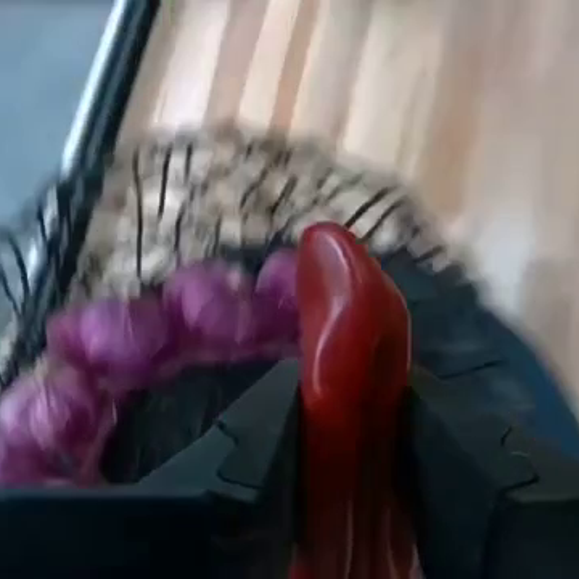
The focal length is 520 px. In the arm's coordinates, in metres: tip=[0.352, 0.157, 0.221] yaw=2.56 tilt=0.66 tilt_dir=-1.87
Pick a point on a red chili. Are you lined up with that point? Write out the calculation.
Red chili: pixel (351, 348)
Where the gripper would land, going straight down: (355, 384)
Offset right in the image ≈ 0.003 m
Offset up in the image ≈ 0.003 m
Image right, in the arm's axes = (cos(yaw), sin(yaw)) = (cos(2.56), sin(2.56)) = (-0.836, 0.549)
Image up, in the arm's axes = (-sin(yaw), cos(yaw)) = (-0.549, -0.836)
Move = offset right × image right + offset up × image up = 0.003 × (-0.836, 0.549) + 0.003 × (-0.549, -0.836) = (-0.004, -0.001) m
Goal = tip + move = (0.352, 0.157) + (-0.004, -0.001) = (0.348, 0.156) m
Length of the move = √((-0.004)² + (-0.001)²) = 0.004 m
Lined up (within 0.02 m)? 0.004 < 0.02, so yes
